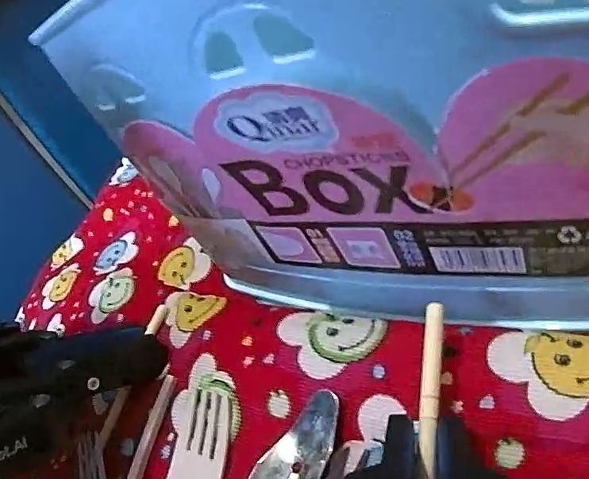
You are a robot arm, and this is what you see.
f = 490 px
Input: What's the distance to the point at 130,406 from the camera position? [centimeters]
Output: 19.1 cm
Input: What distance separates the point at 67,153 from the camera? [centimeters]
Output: 57.3 cm
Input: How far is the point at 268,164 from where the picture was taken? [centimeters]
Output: 12.4 cm
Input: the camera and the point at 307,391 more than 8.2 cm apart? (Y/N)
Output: Y
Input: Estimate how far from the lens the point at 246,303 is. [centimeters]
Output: 19.5 cm
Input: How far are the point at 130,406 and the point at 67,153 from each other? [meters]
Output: 0.478 m
